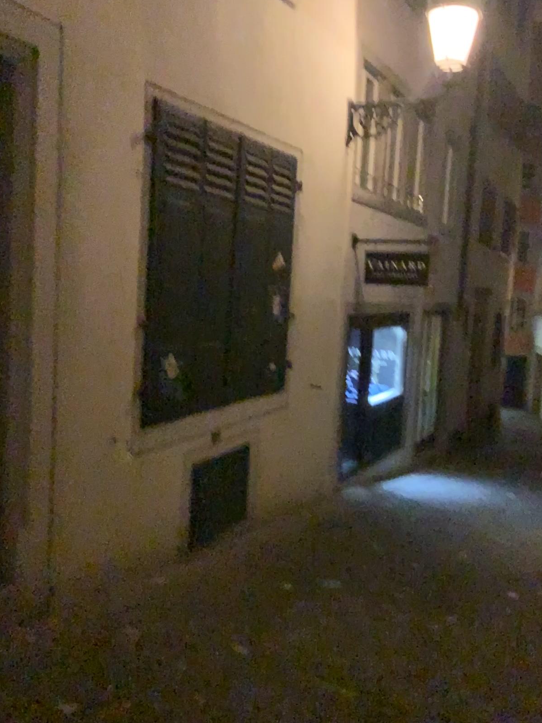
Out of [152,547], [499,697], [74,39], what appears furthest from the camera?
[152,547]

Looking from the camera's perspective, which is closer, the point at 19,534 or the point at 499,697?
the point at 499,697

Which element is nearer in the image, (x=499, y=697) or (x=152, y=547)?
(x=499, y=697)

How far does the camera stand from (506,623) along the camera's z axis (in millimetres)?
4158

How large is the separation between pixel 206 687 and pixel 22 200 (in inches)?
95.4

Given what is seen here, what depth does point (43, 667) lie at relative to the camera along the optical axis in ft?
10.7

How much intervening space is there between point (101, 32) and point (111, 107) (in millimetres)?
382

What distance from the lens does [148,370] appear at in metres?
4.64

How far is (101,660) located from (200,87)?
11.4 ft

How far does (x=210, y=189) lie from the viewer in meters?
4.88

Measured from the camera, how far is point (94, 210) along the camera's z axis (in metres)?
3.97

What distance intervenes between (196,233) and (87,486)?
1786mm

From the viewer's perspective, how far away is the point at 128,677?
10.8ft

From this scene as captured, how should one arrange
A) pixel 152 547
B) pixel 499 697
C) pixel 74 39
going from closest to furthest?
pixel 499 697 < pixel 74 39 < pixel 152 547

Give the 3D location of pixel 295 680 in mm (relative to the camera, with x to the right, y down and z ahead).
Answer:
(113, 1460, 3336)

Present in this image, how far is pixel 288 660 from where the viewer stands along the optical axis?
12.0 ft

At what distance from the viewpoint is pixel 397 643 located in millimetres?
3962

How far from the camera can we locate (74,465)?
4056mm

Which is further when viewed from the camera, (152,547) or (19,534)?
(152,547)

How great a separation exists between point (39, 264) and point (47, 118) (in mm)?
723

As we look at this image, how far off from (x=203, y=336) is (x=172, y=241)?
0.69 m

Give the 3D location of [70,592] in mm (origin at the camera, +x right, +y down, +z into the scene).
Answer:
(-1066, 1227, 3877)

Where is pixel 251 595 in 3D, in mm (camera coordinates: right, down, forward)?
(-109, 1302, 4051)
